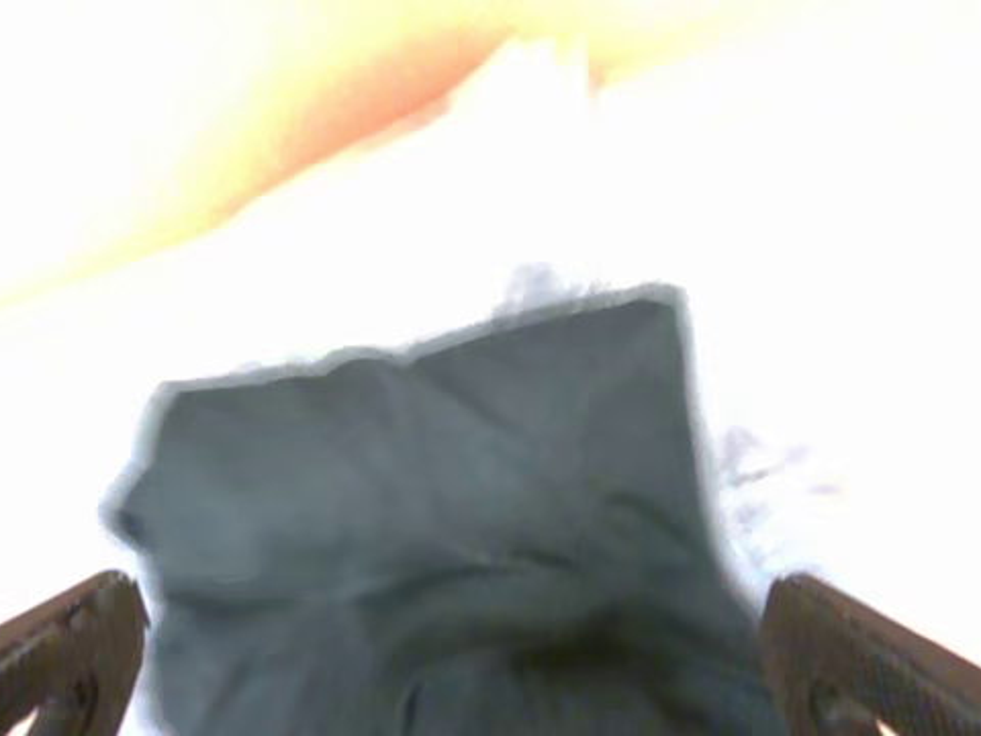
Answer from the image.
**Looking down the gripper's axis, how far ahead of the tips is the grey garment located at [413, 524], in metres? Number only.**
0.089

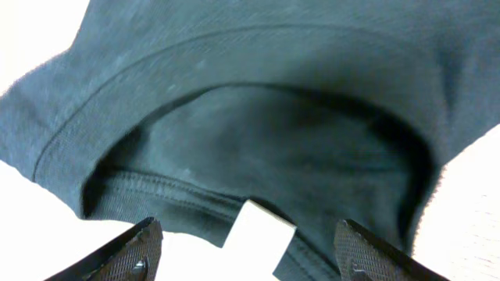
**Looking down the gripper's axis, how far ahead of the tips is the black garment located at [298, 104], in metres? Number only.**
0.081

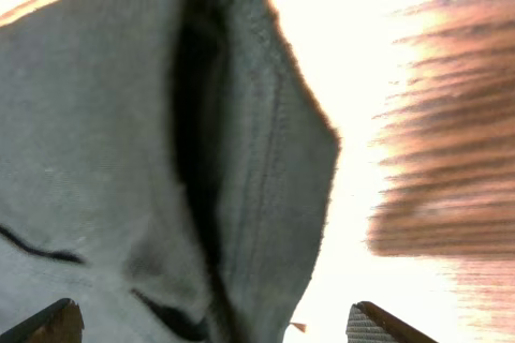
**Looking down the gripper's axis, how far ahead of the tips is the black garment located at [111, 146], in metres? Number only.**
0.038

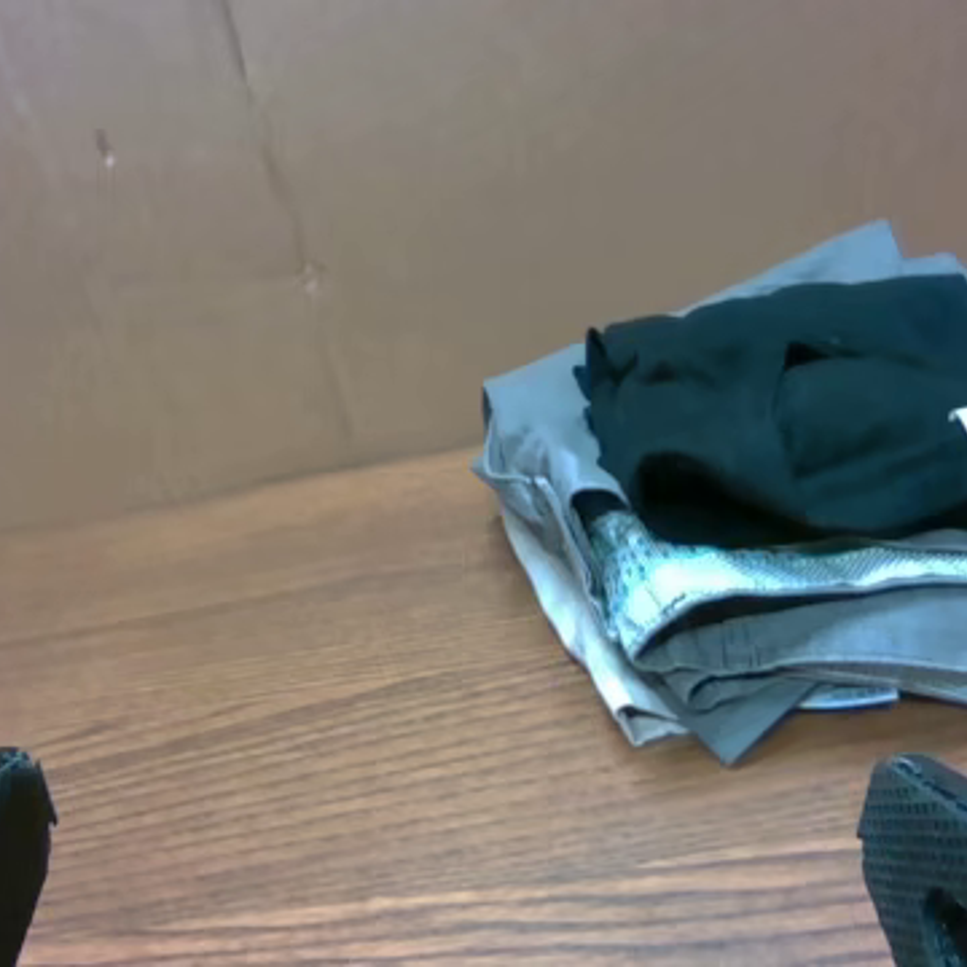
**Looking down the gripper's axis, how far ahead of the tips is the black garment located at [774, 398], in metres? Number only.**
0.255

